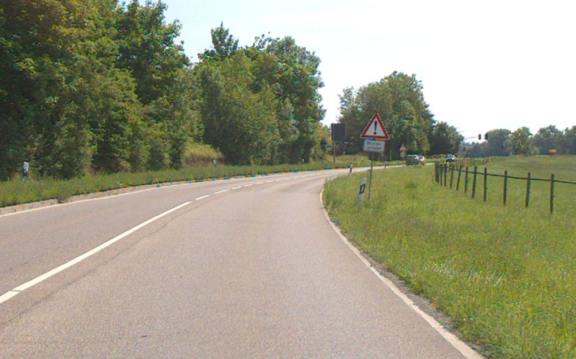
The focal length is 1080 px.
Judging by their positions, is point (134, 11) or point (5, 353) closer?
point (5, 353)

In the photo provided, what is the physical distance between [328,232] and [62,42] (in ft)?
80.3

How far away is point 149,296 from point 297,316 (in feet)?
5.90

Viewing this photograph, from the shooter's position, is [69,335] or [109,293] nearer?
[69,335]

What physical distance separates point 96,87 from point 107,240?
30924mm

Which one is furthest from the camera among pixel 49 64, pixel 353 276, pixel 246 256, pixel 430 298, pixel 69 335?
pixel 49 64

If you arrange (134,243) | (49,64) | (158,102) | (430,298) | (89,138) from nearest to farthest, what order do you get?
(430,298), (134,243), (49,64), (89,138), (158,102)

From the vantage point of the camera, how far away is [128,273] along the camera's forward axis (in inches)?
519

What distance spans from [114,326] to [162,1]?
66226mm

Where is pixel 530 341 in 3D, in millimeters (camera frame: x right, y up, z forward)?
(1749, -1114, 7946)

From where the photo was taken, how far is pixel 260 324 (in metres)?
9.58

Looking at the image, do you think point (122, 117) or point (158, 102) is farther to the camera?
point (158, 102)

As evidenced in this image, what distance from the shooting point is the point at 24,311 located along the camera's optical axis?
9871 mm

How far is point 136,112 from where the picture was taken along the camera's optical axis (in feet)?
209

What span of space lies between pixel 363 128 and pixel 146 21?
4505 cm

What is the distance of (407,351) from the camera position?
847 cm

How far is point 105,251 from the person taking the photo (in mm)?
16179

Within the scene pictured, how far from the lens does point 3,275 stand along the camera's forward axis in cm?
1254

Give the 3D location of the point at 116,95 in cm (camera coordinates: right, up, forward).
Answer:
(-787, 371, 4939)

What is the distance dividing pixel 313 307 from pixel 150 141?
2241 inches

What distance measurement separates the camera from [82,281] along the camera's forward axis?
12.2m

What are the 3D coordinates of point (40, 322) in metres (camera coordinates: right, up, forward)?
(-2.14, -1.18, 9.29)

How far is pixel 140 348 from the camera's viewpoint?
8.16 metres
